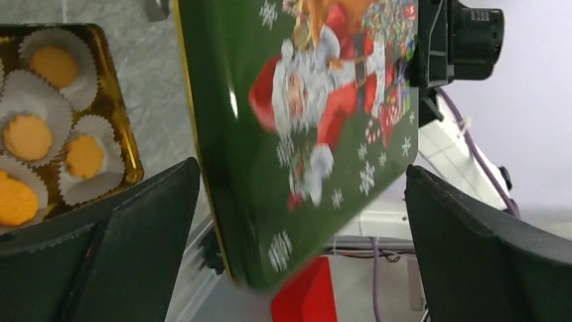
Is the tray at column 288, row 176 on the gripper's line, within 1 in?
(a) Yes
(b) No
-> (a)
Is the gripper going to be short of the round cookie at column 52, row 63 even after moving 3 in in the direction it points?
(a) No
(b) Yes
-> (b)
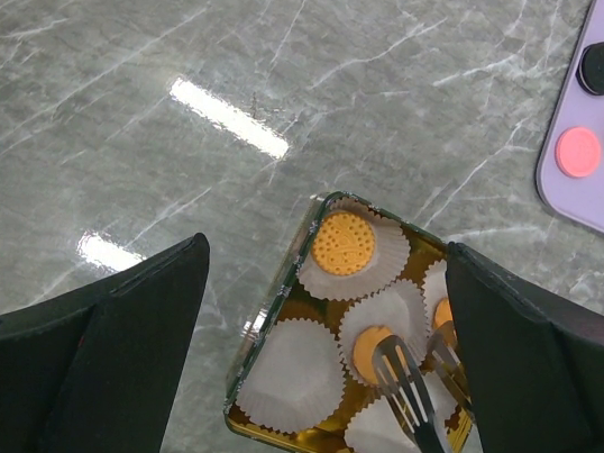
Is the gripper going to be short of the pink disc at column 577, row 152 even after moving 10 in in the direction it points?
(a) Yes
(b) No
-> (b)
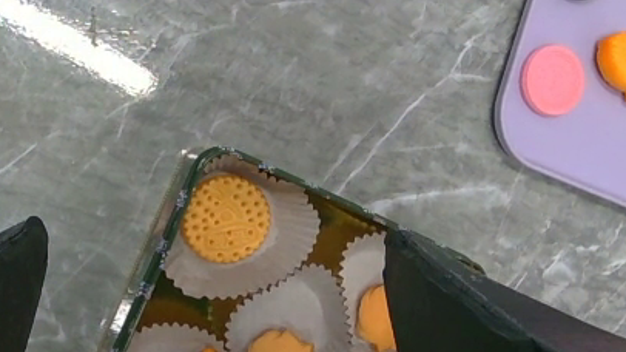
Is the gripper going to be short of the pink disc even after moving 3.8 in in the direction it points?
(a) Yes
(b) No
-> (a)
